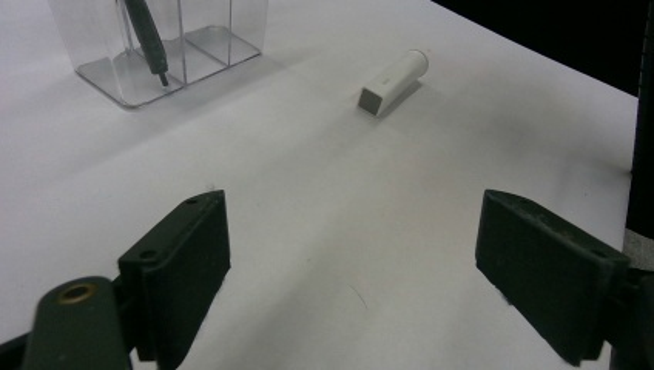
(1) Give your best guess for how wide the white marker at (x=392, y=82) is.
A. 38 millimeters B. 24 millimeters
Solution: B. 24 millimeters
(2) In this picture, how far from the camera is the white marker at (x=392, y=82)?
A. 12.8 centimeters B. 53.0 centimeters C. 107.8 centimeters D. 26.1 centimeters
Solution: D. 26.1 centimeters
